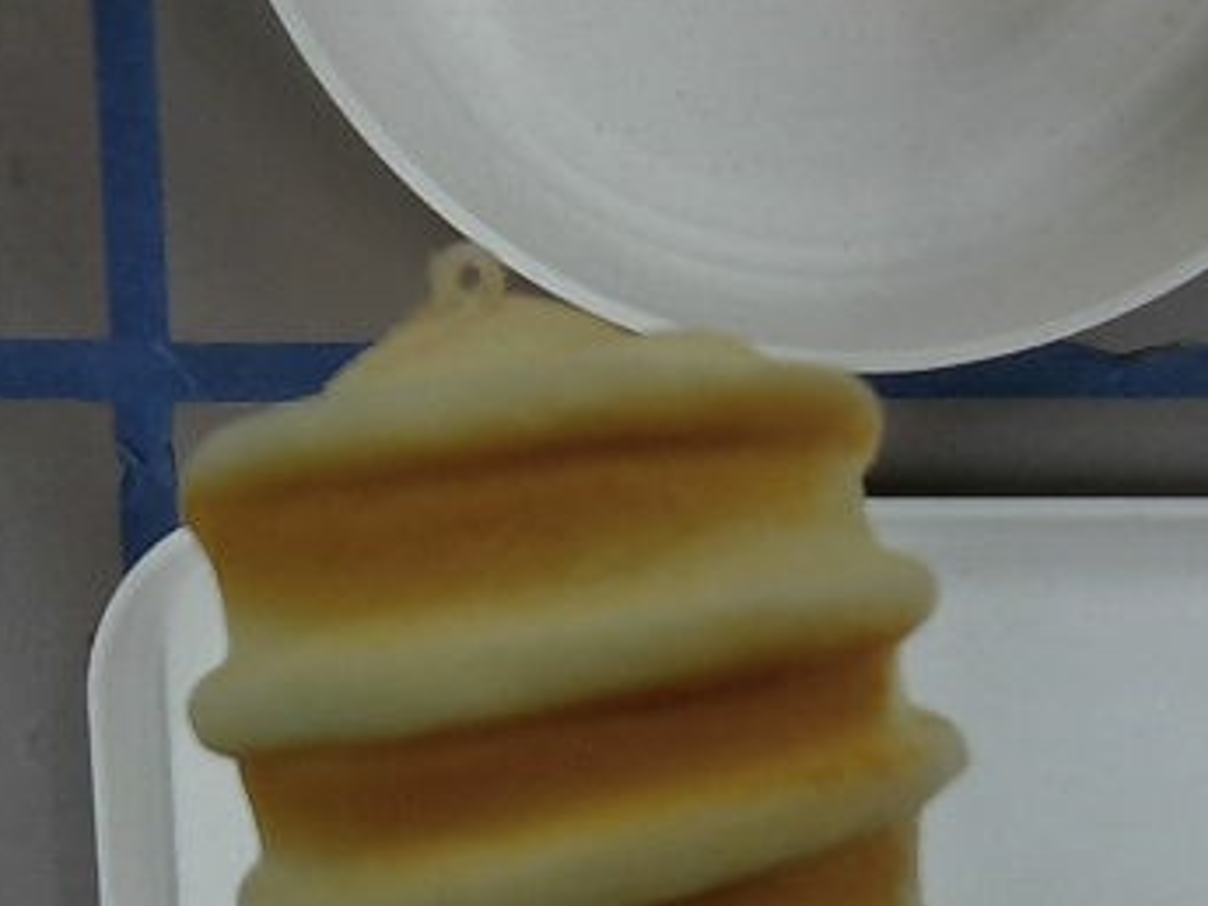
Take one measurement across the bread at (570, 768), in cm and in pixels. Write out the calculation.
True size ≈ 5.9 cm
Opposite edges: (250, 798), (954, 734)
Size in the image = sqrt((954 - 250)^2 + (798 - 734)^2) = 707 px
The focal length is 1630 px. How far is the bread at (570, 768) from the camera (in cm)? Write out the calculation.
Distance from the camera = focal length * true size / size in the image = 1630 * 5.9 / 707 = 13.6 cm
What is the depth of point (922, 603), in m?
0.132
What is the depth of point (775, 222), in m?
0.260
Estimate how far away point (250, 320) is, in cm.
26.9
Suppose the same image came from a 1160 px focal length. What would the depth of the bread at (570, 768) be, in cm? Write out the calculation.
Distance from the camera = focal length * true size / size in the image = 1160 * 5.9 / 707 = 9.7 cm
